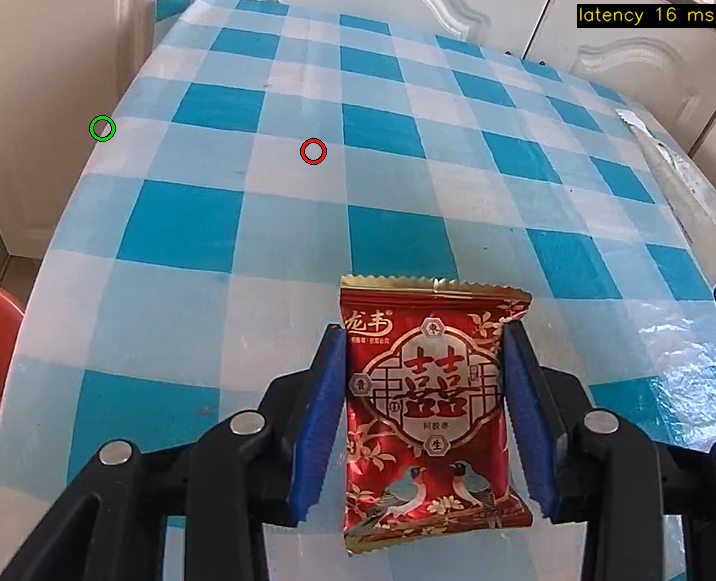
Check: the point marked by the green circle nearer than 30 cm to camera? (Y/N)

N

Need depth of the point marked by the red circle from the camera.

roughly 27.1 cm

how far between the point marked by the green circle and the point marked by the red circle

roughly 43.1 cm

